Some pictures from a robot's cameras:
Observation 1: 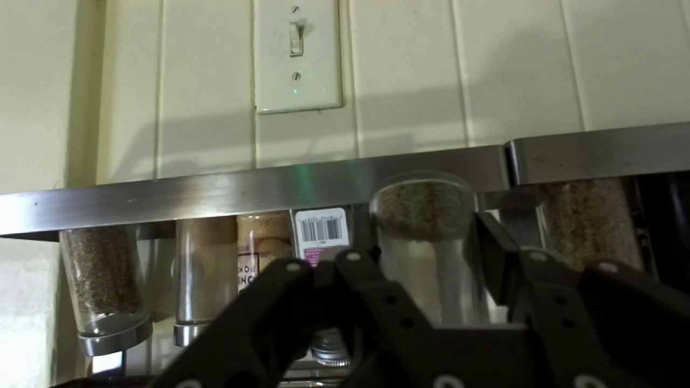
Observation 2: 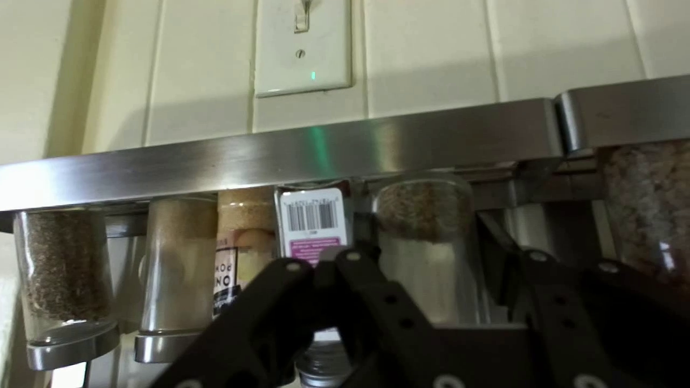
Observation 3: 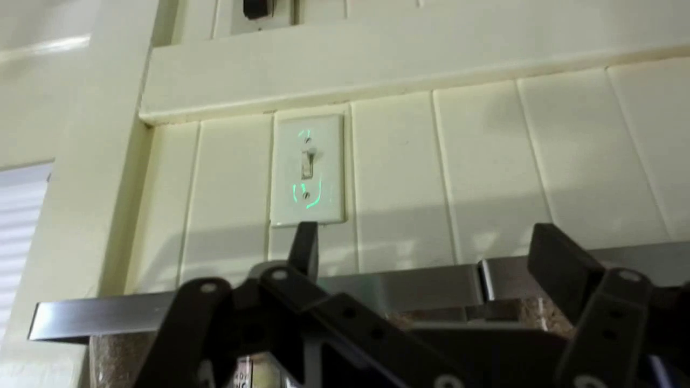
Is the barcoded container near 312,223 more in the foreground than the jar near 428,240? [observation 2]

No

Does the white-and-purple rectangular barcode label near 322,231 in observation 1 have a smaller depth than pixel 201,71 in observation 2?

Yes

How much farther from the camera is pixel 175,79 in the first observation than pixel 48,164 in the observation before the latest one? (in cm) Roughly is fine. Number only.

14

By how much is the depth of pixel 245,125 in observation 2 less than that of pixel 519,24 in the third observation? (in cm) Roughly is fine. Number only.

12

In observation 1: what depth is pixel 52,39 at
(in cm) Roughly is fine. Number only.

33

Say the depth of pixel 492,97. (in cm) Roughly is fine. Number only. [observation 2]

25

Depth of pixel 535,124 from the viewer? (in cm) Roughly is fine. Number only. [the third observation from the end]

29

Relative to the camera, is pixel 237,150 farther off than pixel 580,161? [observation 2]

No

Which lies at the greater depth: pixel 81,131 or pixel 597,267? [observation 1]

pixel 81,131

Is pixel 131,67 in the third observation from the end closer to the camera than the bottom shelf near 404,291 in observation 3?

No

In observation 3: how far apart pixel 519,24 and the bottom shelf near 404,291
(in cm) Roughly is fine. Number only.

31

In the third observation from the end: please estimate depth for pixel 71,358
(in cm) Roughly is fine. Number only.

30

